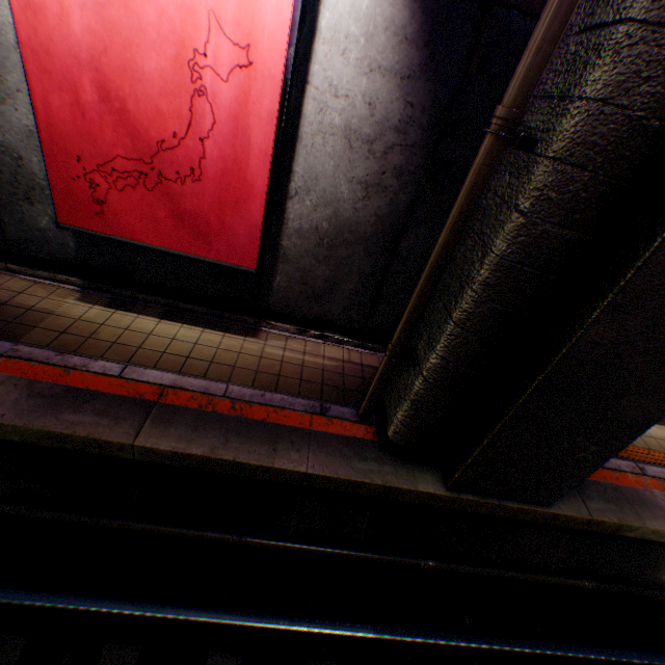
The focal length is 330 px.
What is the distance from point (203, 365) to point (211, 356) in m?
0.22

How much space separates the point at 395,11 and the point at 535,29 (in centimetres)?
196

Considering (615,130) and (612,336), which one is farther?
(612,336)

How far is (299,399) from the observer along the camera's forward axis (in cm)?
488

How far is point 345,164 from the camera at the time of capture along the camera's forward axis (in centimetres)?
457

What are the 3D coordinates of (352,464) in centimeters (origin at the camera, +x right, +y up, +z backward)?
(26, -170, -426)

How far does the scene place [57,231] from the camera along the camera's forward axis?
5.17 metres

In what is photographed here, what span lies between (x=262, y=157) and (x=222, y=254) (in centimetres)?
139

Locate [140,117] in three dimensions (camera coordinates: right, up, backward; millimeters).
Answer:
(-2141, 2396, -3713)

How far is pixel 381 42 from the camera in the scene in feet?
12.5

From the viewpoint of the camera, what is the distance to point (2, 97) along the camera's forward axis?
4199mm

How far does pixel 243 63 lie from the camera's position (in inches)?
135

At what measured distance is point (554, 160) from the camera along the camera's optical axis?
254 centimetres

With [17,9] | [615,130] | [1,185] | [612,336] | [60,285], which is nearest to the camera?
[615,130]

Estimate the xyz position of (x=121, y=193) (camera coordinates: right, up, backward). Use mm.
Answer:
(-2663, 1747, -4188)

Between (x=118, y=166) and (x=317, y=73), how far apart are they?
2.64 metres

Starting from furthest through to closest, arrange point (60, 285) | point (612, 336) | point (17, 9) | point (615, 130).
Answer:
1. point (60, 285)
2. point (17, 9)
3. point (612, 336)
4. point (615, 130)

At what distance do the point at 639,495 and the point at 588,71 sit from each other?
596cm

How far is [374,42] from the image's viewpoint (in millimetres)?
3811

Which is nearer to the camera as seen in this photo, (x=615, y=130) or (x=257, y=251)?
(x=615, y=130)

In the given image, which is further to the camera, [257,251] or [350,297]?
[350,297]

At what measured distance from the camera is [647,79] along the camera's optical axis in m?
2.15

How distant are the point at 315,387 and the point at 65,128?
4.43 meters
